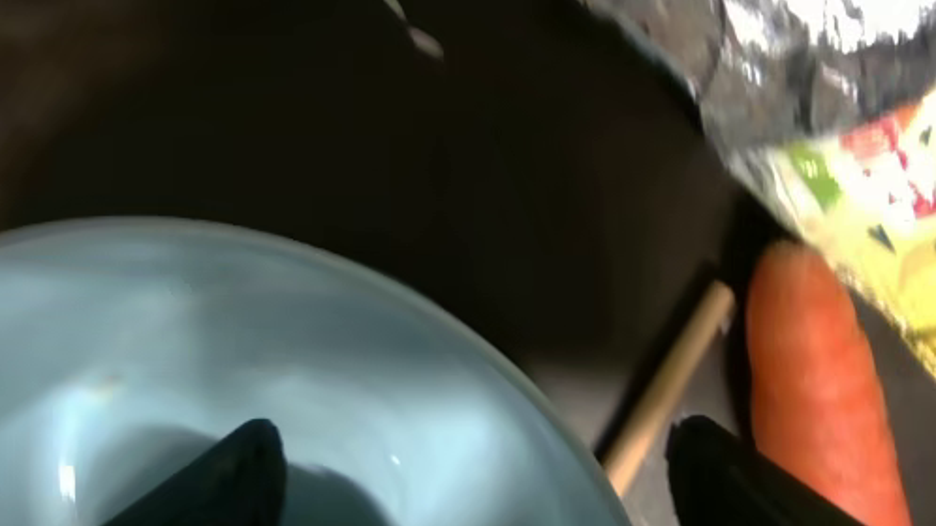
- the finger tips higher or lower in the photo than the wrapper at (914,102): lower
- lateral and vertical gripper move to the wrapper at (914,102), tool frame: 6.6 centimetres to the right, 5.0 centimetres up
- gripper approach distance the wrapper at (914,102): 2.0 centimetres
